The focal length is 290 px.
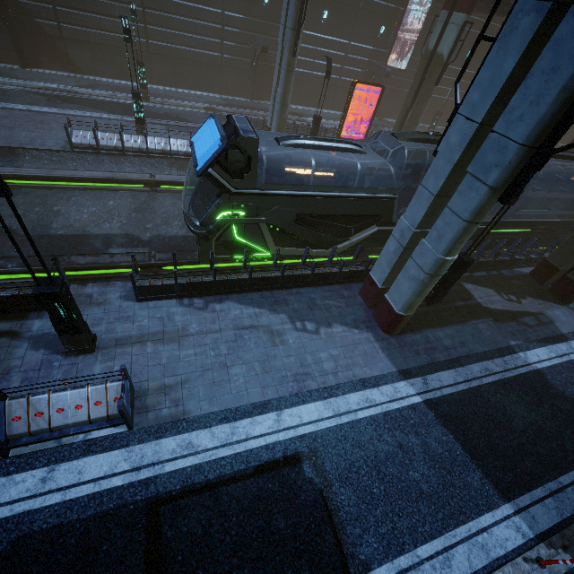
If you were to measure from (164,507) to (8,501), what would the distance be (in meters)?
2.89

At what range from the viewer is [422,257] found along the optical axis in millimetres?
8336

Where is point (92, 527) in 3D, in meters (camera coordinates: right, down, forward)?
(-3.72, 4.61, 5.50)

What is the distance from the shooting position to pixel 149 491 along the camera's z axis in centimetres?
603

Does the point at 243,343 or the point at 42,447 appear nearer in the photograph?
the point at 42,447

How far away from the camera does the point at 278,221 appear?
10320 millimetres

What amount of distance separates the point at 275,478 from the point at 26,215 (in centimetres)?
1475

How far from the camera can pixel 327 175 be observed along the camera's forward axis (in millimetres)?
9812

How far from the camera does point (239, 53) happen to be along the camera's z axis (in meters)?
25.7

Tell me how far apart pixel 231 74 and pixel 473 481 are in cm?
3312

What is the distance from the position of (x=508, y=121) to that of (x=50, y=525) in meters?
12.0

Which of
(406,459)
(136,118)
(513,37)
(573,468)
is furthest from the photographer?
(136,118)

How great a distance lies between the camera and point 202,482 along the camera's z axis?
249 inches

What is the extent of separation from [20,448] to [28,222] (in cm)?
1033

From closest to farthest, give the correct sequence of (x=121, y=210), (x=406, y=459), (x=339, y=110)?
(x=406, y=459), (x=121, y=210), (x=339, y=110)

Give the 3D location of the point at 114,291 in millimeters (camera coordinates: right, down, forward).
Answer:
(-5654, 132, 9398)

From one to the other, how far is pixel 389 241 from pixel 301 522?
26.4ft

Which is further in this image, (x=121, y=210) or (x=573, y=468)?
(x=121, y=210)

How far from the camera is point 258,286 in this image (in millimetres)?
10492

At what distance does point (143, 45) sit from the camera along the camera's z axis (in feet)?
77.2

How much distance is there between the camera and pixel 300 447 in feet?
23.7

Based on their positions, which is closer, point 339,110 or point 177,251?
point 177,251

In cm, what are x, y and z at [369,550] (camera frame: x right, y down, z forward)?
(173, 556, 607)
